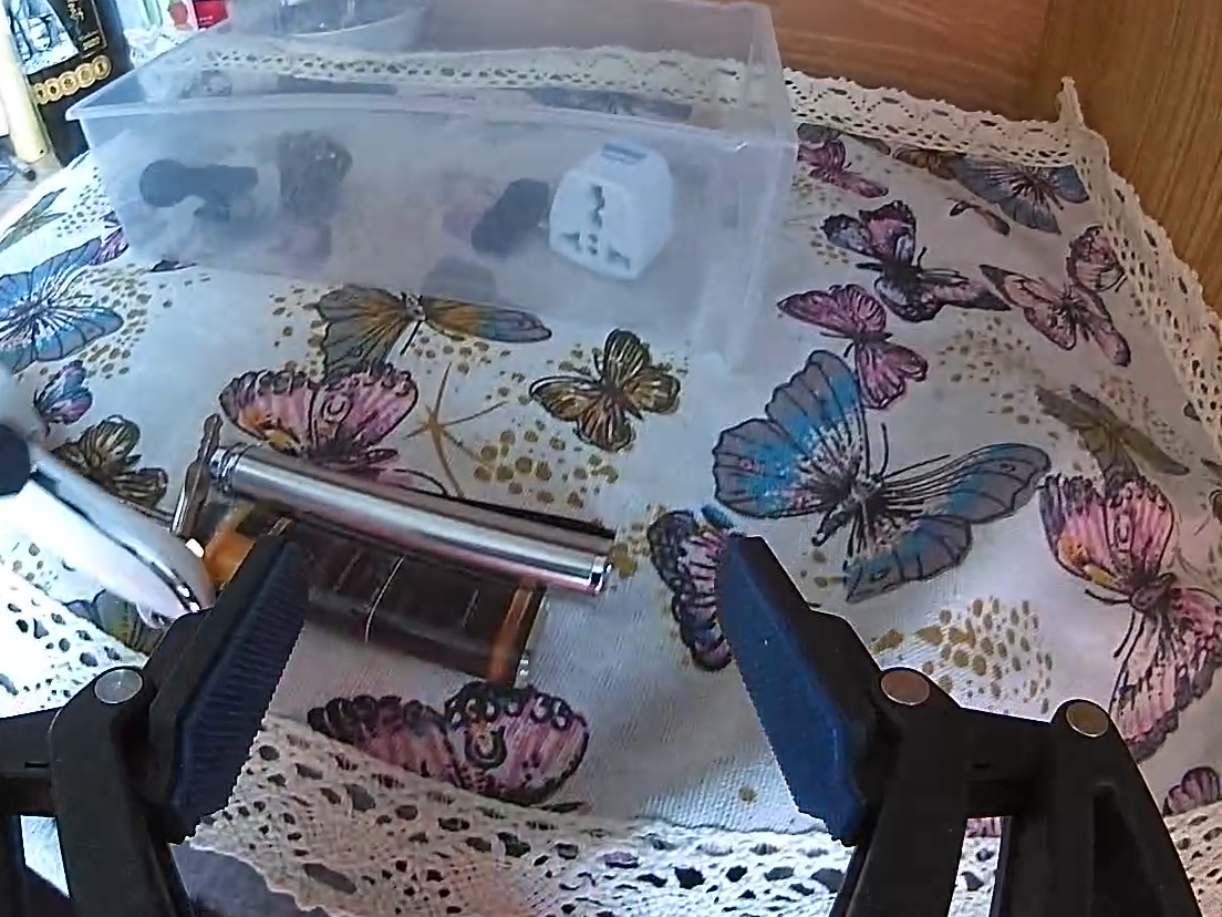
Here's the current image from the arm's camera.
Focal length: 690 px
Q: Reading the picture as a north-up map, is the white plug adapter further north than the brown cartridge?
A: yes
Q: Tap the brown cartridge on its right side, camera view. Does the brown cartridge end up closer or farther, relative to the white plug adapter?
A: farther
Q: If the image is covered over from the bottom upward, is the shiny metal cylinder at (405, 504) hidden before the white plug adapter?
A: yes
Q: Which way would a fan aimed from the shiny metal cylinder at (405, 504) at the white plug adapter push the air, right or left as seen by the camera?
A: right
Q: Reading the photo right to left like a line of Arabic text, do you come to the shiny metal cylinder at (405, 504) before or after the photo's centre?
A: after
